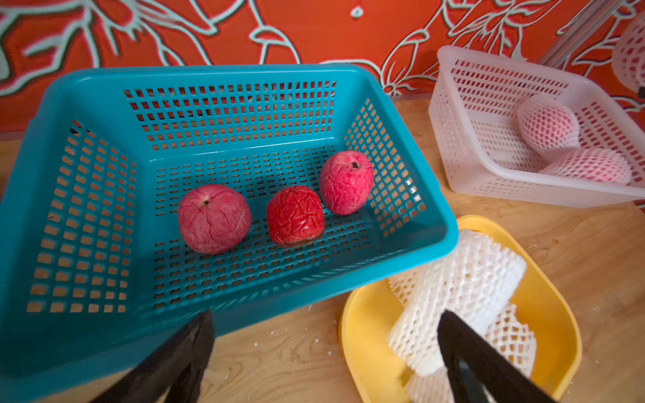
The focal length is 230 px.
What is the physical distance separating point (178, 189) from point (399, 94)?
1.531ft

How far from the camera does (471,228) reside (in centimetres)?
27.9

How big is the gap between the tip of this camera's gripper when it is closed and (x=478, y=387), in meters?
0.057

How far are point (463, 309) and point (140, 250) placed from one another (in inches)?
13.12

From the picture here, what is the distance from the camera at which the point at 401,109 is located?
46.2cm

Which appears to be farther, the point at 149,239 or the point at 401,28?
the point at 401,28

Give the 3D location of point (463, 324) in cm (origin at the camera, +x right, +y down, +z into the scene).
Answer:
(5.0, 4.5, 8.2)

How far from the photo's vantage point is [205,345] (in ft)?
0.296

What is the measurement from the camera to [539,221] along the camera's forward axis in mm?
386

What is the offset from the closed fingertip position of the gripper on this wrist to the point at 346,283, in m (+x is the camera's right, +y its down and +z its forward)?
(0.016, 0.015, 0.081)

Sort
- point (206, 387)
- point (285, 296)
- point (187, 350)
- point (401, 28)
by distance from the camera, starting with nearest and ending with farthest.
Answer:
point (187, 350), point (285, 296), point (206, 387), point (401, 28)

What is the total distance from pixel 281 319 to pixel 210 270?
0.094m

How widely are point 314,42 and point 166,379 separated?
0.403m

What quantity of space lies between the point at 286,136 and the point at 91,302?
0.884 feet

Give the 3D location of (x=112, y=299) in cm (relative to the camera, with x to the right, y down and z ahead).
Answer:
(-19.7, 9.0, 20.8)

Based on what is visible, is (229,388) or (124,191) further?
(124,191)

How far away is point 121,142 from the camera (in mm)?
266

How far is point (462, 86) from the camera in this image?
0.440 m

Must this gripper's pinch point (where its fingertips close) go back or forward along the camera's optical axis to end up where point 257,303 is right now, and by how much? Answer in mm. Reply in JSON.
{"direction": "forward", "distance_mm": 64}

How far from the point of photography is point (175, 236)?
266mm

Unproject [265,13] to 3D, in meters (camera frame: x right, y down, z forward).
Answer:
(-0.082, -0.228, 0.304)

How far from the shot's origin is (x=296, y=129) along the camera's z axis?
347 millimetres

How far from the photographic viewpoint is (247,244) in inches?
10.83

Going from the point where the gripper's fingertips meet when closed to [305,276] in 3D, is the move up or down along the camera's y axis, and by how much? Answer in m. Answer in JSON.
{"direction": "down", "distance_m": 0.040}

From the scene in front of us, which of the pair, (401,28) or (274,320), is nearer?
(274,320)

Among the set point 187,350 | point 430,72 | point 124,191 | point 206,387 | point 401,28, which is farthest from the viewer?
point 430,72

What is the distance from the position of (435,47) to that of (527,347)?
47.0cm
